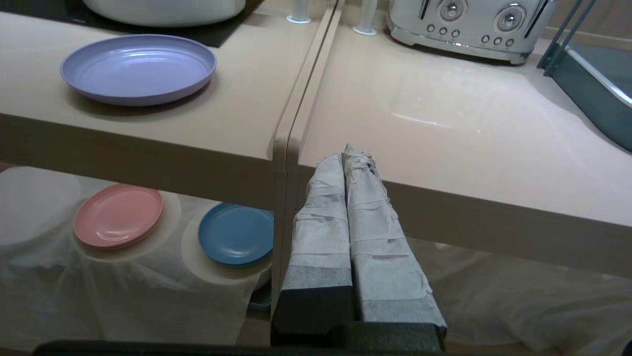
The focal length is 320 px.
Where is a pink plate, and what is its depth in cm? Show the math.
Location: (118, 214)
Opposite edges: (76, 216), (160, 216)
Apparent size = 160 - 76 = 84 px
Real size ≈ 18.8 cm
Depth = focal length * real size / apparent size = 320 * 18.8 / 84 = 71.6 cm
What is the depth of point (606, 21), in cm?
79.3
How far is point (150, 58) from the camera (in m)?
0.491
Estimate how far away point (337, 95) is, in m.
0.478
